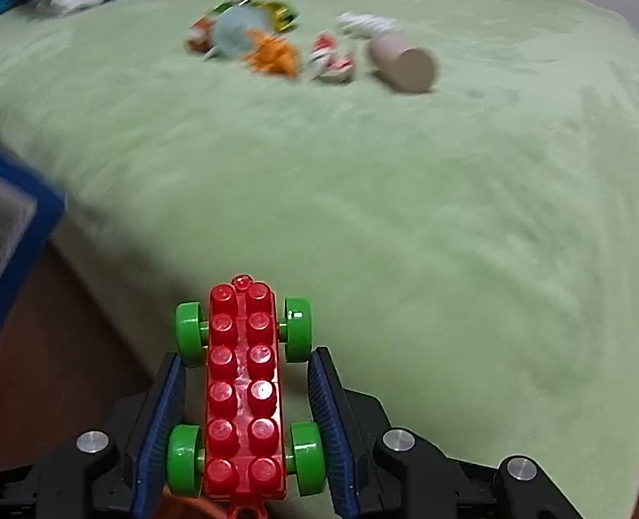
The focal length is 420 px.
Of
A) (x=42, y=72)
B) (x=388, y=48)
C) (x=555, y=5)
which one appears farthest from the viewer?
(x=555, y=5)

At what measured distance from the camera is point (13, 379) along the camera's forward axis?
0.674 m

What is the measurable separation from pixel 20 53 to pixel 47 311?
597 millimetres

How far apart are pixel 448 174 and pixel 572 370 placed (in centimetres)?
14.4

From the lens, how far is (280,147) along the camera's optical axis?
0.290m

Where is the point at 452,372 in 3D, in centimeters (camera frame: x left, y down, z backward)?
(-6.1, 5.0, -17.8)

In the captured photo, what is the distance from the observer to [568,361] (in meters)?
0.179

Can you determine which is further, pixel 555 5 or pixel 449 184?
pixel 555 5

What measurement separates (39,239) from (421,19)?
2.192 ft

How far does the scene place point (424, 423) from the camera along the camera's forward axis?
0.547ft

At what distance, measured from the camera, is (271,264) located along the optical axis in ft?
0.706

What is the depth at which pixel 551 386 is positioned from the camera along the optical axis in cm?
17.2

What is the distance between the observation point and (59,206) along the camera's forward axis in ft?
0.440

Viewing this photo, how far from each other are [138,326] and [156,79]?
0.927 feet

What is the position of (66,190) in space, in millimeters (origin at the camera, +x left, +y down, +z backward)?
(221, -62, -317)

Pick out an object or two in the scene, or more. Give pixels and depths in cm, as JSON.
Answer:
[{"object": "red brick car", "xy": [244, 395], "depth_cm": 10.8}]

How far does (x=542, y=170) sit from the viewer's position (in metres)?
0.271

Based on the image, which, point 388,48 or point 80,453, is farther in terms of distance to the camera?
point 388,48
